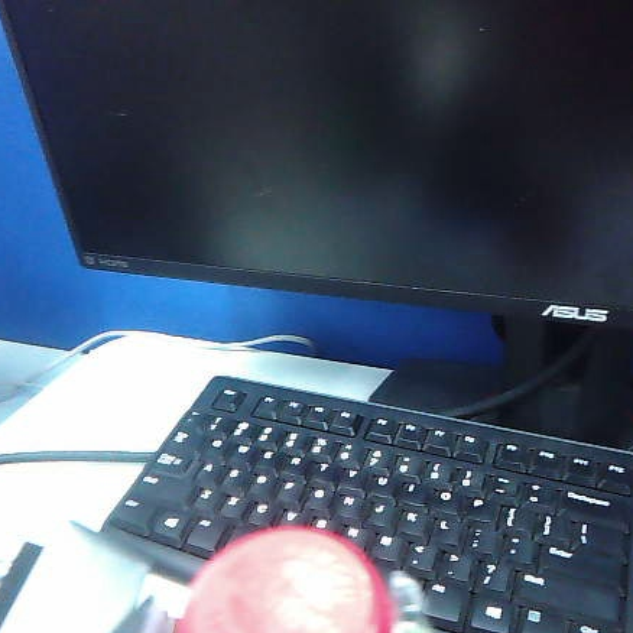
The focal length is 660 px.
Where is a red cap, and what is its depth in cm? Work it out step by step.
Pixel: (289, 613)
Edges: (187, 610), (392, 610)
Size in the image = 392 - 187 = 205 px
Physical size ≈ 2.8 cm
Depth = focal length × physical size / size in the image = 660 × 2.8 / 205 = 9.0 cm
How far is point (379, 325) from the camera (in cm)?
52.5
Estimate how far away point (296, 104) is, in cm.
31.5
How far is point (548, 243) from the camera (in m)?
0.315
